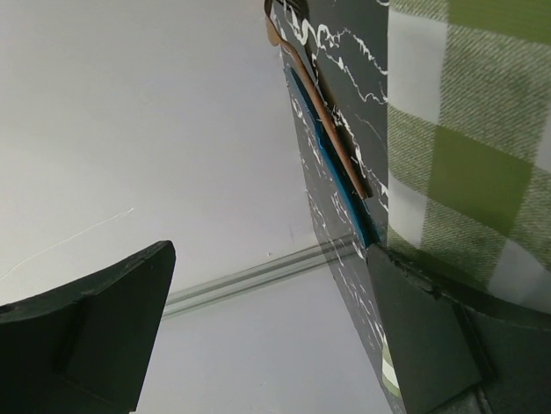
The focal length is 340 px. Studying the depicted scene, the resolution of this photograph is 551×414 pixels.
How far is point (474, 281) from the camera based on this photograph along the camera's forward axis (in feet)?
0.344

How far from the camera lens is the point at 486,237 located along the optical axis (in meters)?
0.095

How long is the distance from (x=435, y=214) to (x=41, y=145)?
40.6cm

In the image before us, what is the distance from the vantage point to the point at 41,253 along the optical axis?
1.537 feet

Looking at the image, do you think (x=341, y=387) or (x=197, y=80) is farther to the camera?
(x=341, y=387)

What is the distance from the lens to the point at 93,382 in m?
0.085

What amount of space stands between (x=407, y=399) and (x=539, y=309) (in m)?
0.050

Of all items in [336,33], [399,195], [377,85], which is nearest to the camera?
[399,195]

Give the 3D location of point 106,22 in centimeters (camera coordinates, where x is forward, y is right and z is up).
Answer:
(30.8, -15.3, 16.7)

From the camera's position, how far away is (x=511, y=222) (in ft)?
0.278

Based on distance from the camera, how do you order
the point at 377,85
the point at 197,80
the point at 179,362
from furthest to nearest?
the point at 179,362, the point at 197,80, the point at 377,85

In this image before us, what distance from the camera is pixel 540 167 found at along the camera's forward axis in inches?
2.86

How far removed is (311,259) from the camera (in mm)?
617

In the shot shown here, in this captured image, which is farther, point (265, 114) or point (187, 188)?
point (187, 188)

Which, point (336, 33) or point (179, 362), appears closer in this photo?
point (336, 33)

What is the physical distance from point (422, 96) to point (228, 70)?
1.027 ft

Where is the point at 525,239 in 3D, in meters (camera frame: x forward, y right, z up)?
(0.083, 0.061, -0.008)

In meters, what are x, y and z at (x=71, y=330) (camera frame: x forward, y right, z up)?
(0.075, -0.045, -0.028)

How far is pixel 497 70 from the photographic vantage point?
0.235 feet

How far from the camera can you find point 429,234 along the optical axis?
11.5 centimetres

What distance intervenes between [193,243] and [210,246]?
0.029m

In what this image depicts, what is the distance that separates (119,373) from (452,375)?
0.298 ft

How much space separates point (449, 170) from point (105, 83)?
351 mm
